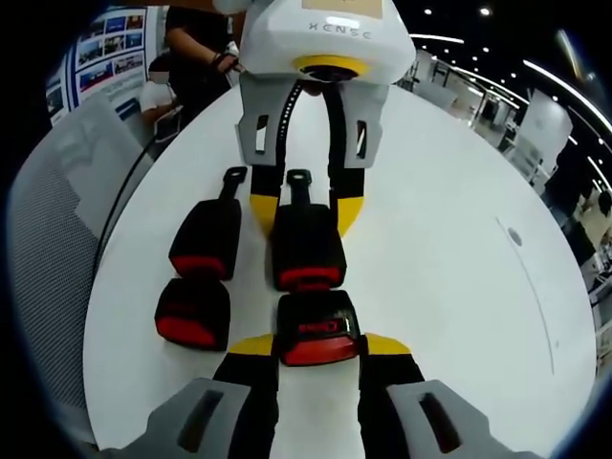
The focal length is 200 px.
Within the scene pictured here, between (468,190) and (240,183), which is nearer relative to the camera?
(240,183)

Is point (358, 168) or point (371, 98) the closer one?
point (371, 98)

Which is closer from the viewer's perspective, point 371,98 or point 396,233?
point 371,98

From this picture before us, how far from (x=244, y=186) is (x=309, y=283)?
14.7 centimetres

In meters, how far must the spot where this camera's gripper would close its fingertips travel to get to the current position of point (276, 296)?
0.042

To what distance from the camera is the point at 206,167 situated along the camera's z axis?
0.820 ft

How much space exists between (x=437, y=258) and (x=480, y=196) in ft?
0.740

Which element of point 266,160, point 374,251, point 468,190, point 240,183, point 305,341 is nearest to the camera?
point 305,341

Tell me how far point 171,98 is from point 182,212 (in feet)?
4.715

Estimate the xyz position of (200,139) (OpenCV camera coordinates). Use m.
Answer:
(-0.215, -0.187, 0.313)

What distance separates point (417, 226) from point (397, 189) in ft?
0.206

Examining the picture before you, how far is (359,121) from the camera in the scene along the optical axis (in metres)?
0.120

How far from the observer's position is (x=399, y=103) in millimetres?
640

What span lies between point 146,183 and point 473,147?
859 millimetres

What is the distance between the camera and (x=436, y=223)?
0.215 meters

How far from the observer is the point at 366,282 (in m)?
0.162

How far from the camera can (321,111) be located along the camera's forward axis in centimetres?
42.5

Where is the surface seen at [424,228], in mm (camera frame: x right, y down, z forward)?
(127, -10, 207)

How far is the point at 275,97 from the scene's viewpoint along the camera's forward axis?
0.099 m

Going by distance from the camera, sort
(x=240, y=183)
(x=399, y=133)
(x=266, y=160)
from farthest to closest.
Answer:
(x=399, y=133) > (x=240, y=183) > (x=266, y=160)

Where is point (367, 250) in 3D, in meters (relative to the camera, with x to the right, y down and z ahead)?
(0.051, 0.012, 0.182)

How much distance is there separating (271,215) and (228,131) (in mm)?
287

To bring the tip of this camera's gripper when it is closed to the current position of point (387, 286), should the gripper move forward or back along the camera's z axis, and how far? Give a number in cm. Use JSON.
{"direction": "forward", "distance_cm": 3.6}

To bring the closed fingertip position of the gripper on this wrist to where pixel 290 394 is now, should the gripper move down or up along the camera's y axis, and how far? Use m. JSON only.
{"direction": "down", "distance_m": 0.044}

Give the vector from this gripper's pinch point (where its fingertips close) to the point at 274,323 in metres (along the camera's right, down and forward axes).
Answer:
(-0.031, 0.001, 0.010)

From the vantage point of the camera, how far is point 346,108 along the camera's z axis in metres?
0.111

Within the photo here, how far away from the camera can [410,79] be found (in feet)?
11.349
